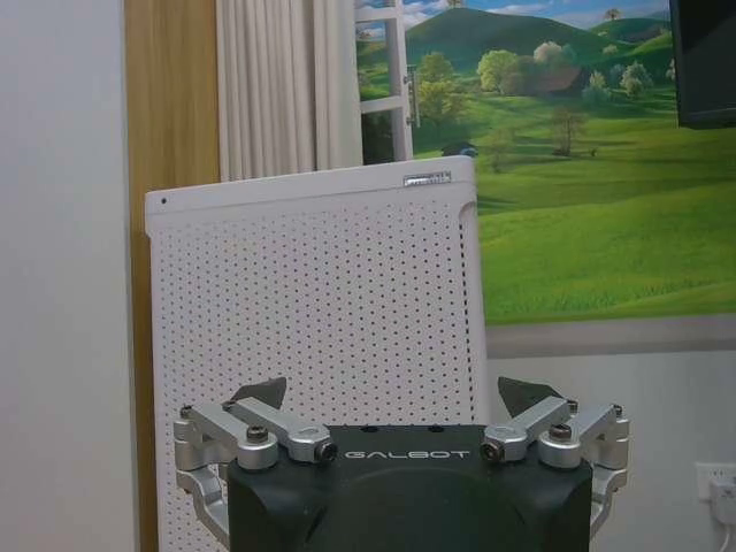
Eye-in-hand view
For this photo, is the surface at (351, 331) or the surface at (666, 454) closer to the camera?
The surface at (351, 331)
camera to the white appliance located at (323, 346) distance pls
0.691 m
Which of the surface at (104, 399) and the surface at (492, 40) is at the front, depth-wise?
The surface at (104, 399)
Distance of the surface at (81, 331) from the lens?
0.810 m
